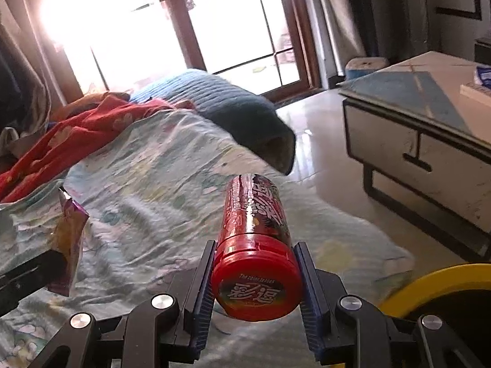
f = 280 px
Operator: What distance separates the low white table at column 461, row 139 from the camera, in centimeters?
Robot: approx. 51.3 centimeters
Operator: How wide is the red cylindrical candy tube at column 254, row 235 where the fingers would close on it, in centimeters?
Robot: approx. 3.0 centimeters
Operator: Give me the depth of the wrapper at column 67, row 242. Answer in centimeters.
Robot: approx. 14.6 centimeters
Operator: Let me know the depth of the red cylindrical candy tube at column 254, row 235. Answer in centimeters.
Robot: approx. 10.4 centimeters
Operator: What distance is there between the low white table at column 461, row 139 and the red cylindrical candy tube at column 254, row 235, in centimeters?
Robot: approx. 64.3 centimeters
